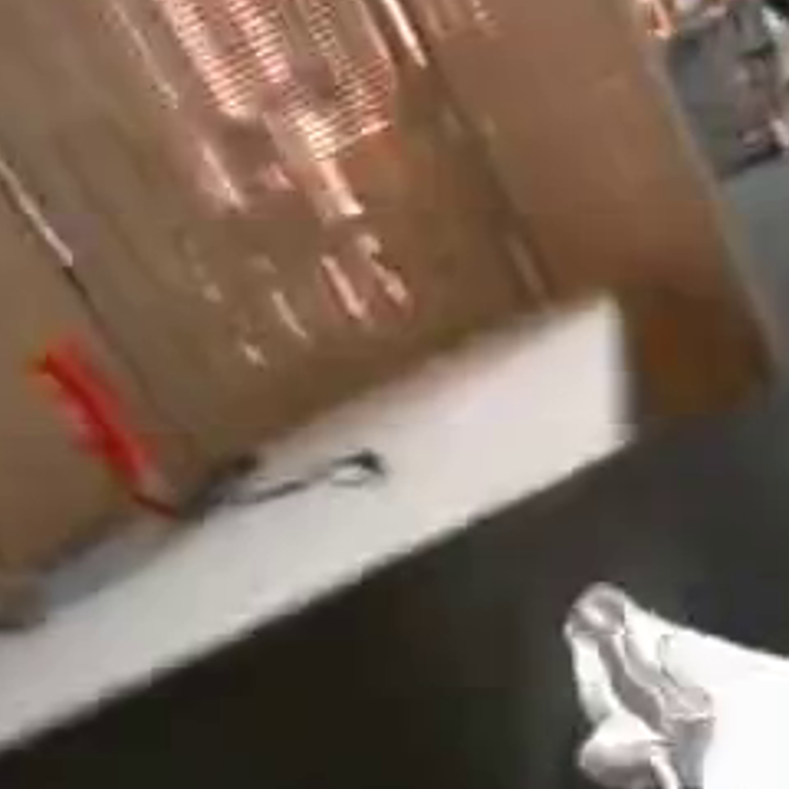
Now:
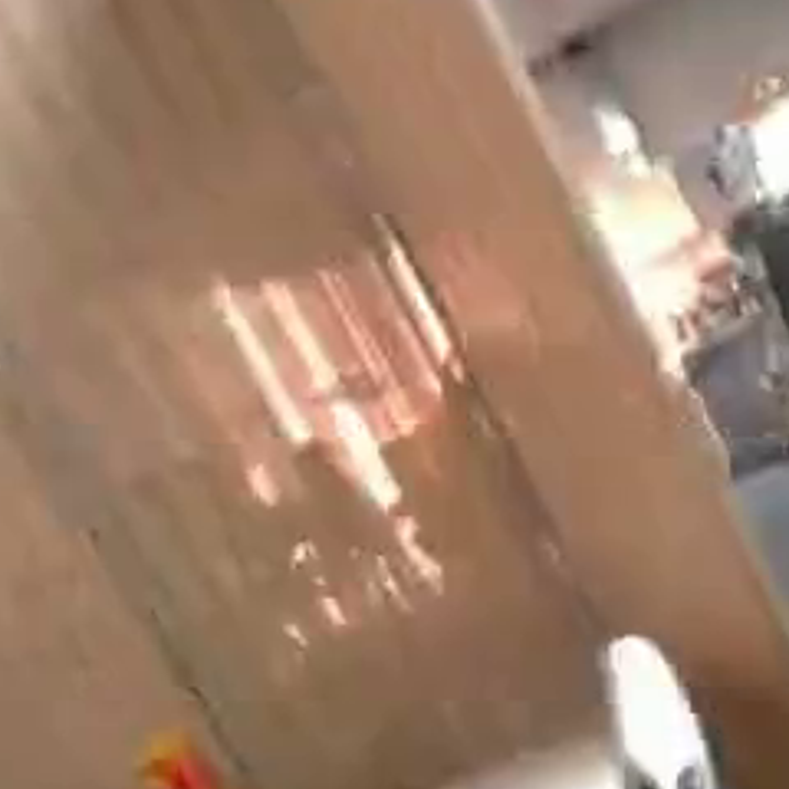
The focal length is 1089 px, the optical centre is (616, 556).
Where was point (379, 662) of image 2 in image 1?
[282, 266]
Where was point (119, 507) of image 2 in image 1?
out of view
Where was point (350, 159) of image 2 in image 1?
out of view
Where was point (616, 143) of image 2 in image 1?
out of view
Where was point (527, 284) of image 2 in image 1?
out of view
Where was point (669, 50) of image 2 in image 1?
out of view
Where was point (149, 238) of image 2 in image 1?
out of view
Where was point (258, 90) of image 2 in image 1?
out of view
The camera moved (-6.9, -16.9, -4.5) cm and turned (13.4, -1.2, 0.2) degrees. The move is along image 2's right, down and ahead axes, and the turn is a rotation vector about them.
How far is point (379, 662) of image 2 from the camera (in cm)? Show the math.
Match in image 1: (282, 266)
Lens distortion: small
With the camera's turn undone = (282, 266) rotated by (-13.4, 1.2, -0.2) degrees = (317, 529)
Disparity in y = 529 − 662 = -133 px
Pixels from centre = 529 − 556 = -27 px
Depth = (focal length × move down − pixels from centre × move ahead) ÷ disparity = (1089 × (-16.9) − (-27) × (-4.5)) ÷ (-133) = (-18404.1 − 121.5) ÷ (-133) = -18525.6 ÷ (-133) = 139.3 cm
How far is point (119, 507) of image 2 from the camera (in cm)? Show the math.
Match in image 1: out of view, so can't triangulate
Depth ≈ 135.4 cm
